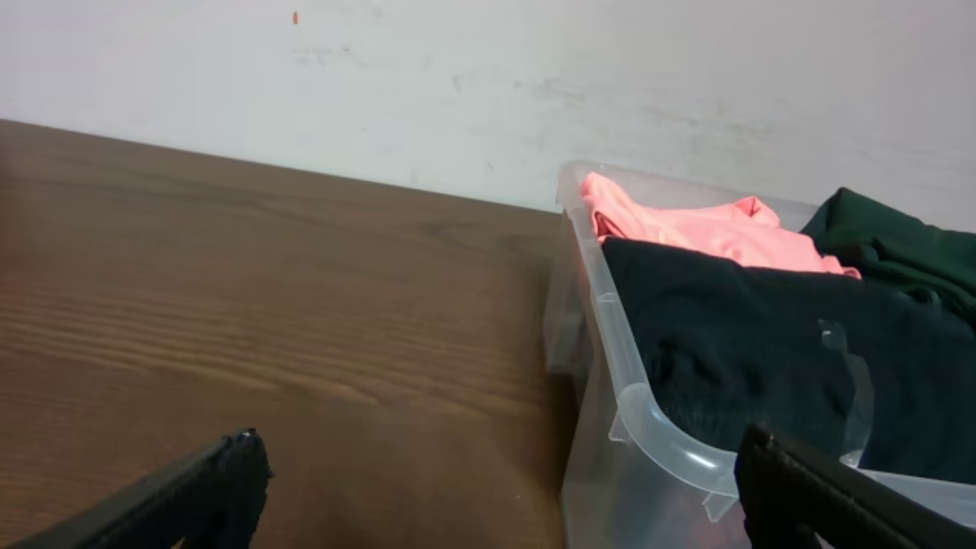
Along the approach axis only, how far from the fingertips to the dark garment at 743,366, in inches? 3.7 inches
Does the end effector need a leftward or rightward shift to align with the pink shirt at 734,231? Right
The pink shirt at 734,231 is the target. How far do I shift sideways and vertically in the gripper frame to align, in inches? Right 6.2 inches, then down 1.7 inches
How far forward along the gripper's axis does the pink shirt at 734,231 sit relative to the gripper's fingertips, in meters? 0.230 meters
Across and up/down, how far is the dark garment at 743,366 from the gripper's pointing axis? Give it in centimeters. Right 10.5 centimeters, then down 5.1 centimeters
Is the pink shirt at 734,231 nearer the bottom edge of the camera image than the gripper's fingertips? No
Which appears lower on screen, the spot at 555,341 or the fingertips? The fingertips
